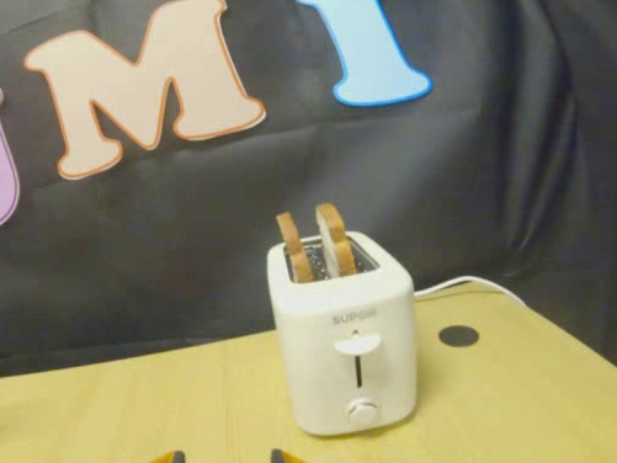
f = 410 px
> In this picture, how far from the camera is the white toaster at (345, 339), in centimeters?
32.2cm from the camera.
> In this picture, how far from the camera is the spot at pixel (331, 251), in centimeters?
40.9cm from the camera.
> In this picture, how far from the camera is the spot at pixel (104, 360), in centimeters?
61.8cm from the camera.
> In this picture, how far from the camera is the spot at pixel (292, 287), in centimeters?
35.9cm from the camera.
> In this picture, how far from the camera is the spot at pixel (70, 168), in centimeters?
56.4cm from the camera.
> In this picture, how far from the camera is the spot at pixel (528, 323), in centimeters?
53.7cm from the camera.
